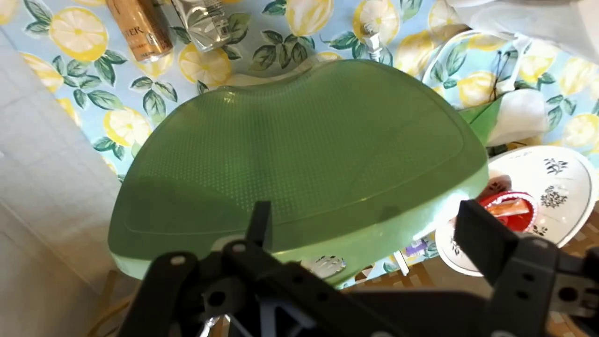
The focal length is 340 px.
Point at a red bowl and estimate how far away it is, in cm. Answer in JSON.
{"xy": [519, 223], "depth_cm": 72.6}
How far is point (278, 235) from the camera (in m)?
0.204
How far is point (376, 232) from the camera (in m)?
0.206
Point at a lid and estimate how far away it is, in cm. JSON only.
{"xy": [299, 150], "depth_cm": 24.3}
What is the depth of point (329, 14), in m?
0.545
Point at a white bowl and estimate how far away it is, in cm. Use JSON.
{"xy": [568, 187], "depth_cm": 71.8}
